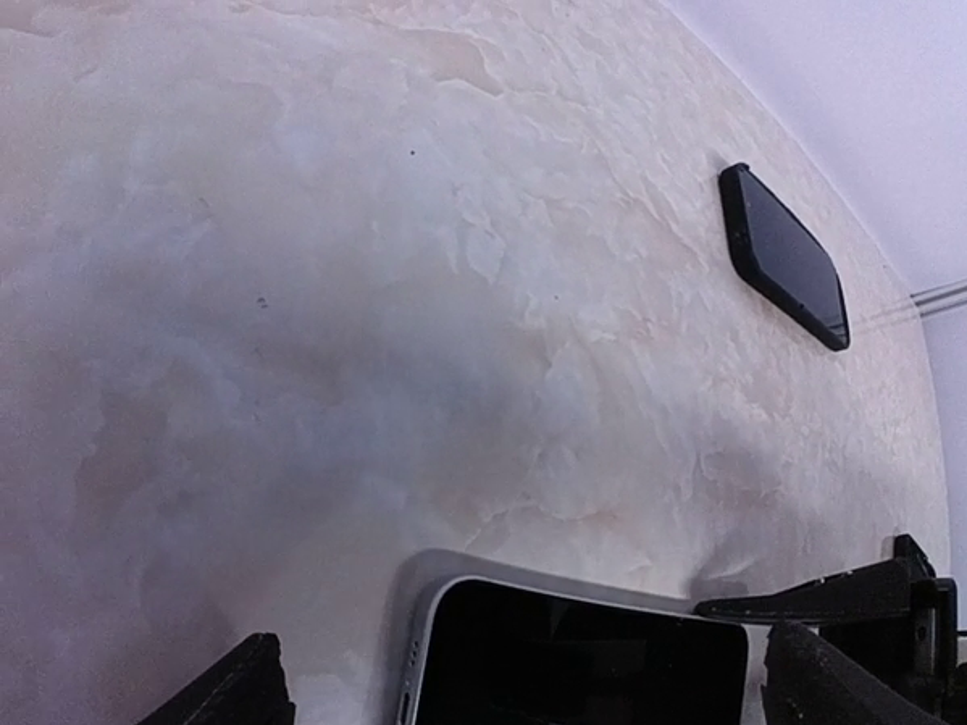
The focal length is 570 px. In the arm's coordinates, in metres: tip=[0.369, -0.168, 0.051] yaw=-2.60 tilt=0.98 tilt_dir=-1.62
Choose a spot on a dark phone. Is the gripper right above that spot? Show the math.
Dark phone: pixel (777, 254)
Going straight down, the gripper lands at: (416, 643)
Offset right in the picture ≈ 0.210 m
Offset up in the picture ≈ 0.176 m
Picture right, in the arm's axes = (cos(yaw), sin(yaw)) = (cos(-2.60), sin(-2.60)) = (-0.857, -0.516)
Picture up, in the arm's axes = (-sin(yaw), cos(yaw)) = (0.516, -0.857)
Move = offset right × picture right + offset up × picture up = 0.210 × (-0.857, -0.516) + 0.176 × (0.516, -0.857) = (-0.089, -0.259) m
New position = tip + move = (0.369, -0.168) + (-0.089, -0.259) = (0.280, -0.427) m
Distance to move = √((-0.089)² + (-0.259)²) = 0.274 m
Lined up (within 0.02 m)? 0.274 ≥ 0.02, so no
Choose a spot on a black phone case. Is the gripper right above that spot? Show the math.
Black phone case: pixel (736, 230)
Going straight down, the gripper lands at: (416, 643)
Offset right in the picture ≈ 0.174 m
Offset up in the picture ≈ 0.179 m
Picture right, in the arm's axes = (cos(yaw), sin(yaw)) = (cos(-2.60), sin(-2.60)) = (-0.857, -0.516)
Picture up, in the arm's axes = (-sin(yaw), cos(yaw)) = (0.516, -0.857)
Move = offset right × picture right + offset up × picture up = 0.174 × (-0.857, -0.516) + 0.179 × (0.516, -0.857) = (-0.057, -0.243) m
New position = tip + move = (0.369, -0.168) + (-0.057, -0.243) = (0.312, -0.411) m
Distance to move = √((-0.057)² + (-0.243)²) = 0.250 m
Lined up (within 0.02 m)? 0.250 ≥ 0.02, so no
